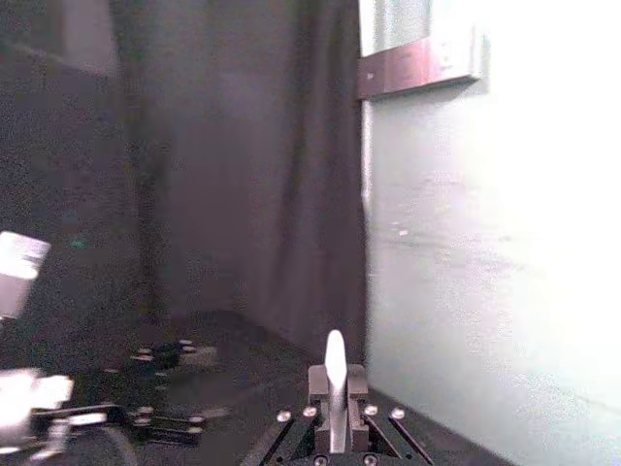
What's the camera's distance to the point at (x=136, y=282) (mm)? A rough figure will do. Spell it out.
seven hundred sixty-nine millimetres
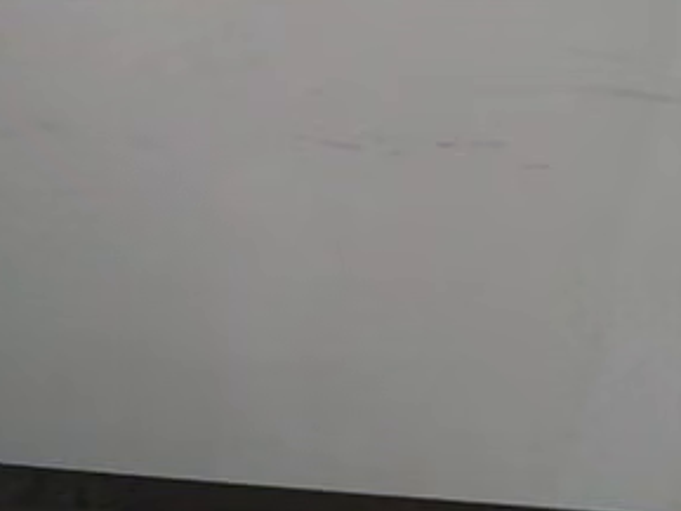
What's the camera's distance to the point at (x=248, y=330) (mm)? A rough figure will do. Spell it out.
seven hundred eighty-two millimetres
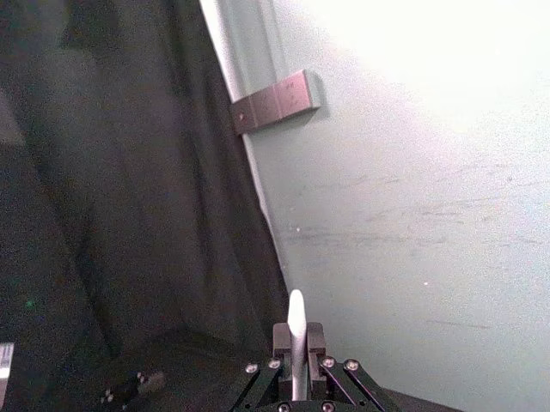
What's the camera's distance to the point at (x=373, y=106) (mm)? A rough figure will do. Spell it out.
seven hundred twenty-six millimetres
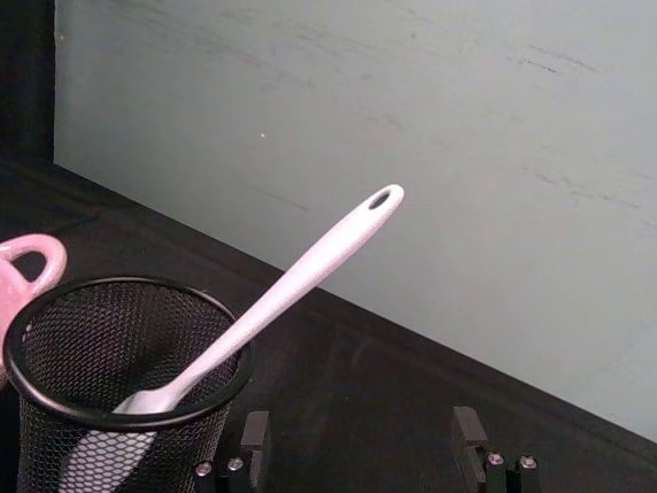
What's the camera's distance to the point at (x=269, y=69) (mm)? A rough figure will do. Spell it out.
seven hundred nine millimetres
